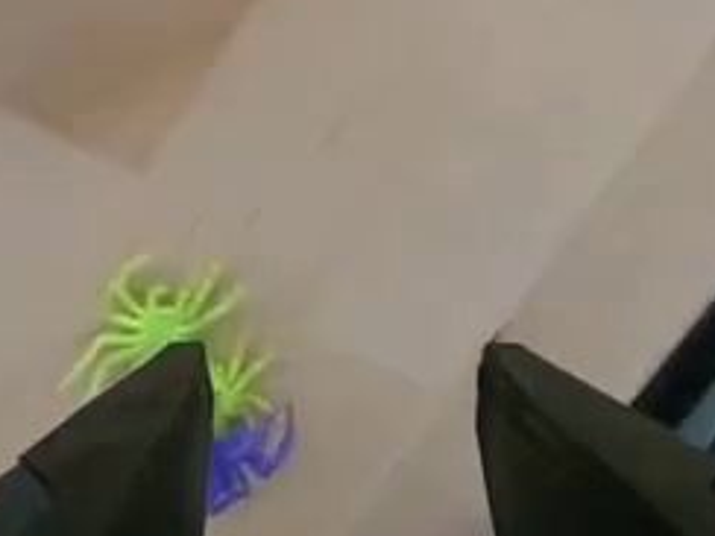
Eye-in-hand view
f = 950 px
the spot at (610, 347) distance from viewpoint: 230 mm.
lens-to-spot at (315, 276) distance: 179 mm.
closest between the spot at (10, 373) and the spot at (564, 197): The spot at (10, 373).
